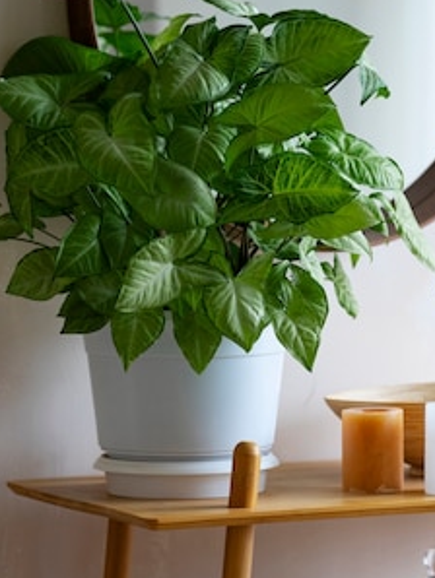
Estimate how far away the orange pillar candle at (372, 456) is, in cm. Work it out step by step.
Opposite edges: (372, 407), (372, 494)
Physical size ≈ 9.7 cm
Apparent size = 494 − 407 = 87 px
Focal length ≈ 2790 px
Distance = focal length × physical size ÷ apparent size = 2790 × 9.7 ÷ 87 = 311.1 cm
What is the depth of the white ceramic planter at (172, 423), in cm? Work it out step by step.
Opposite edges: (93, 414), (278, 414)
Physical size ≈ 20.0 cm
Apparent size = 278 − 93 = 185 px
Distance = focal length × physical size ÷ apparent size = 2790 × 20.0 ÷ 185 = 301.6 cm
